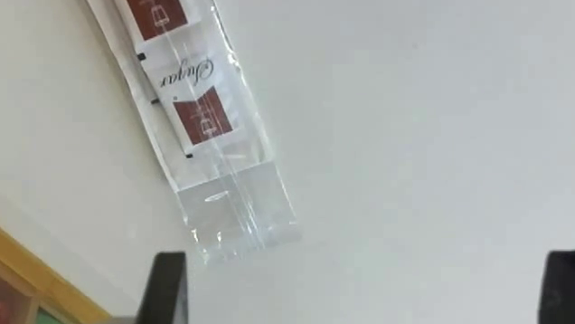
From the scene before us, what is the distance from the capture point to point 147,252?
1.139ft

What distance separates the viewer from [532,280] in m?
0.40

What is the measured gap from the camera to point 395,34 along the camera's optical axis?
0.32 meters

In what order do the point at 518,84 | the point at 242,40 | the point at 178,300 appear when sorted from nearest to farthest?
the point at 178,300 < the point at 242,40 < the point at 518,84

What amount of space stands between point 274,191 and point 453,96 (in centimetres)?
10.1

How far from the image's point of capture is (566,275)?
152 mm

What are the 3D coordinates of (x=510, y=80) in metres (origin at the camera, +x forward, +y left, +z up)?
(0.340, -0.110, 0.040)

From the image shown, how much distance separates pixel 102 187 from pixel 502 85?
8.11 inches

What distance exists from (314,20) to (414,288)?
0.549 ft

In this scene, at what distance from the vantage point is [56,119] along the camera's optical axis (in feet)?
1.02

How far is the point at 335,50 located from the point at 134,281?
0.532ft

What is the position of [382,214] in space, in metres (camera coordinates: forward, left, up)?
(0.361, -0.051, -0.029)

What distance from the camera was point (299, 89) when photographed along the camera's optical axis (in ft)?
1.06

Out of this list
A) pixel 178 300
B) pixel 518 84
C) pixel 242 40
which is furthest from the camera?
pixel 518 84

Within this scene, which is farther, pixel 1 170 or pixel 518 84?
pixel 518 84

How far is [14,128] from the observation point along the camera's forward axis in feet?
1.01

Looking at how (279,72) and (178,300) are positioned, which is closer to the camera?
(178,300)

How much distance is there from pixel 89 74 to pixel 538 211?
0.820 feet

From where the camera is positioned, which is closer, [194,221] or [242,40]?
[242,40]

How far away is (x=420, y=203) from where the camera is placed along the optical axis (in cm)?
36.1

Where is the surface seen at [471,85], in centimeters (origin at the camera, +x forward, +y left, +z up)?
(33.7, -9.0, 3.8)

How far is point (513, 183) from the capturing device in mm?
366

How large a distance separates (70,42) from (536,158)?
0.24 m
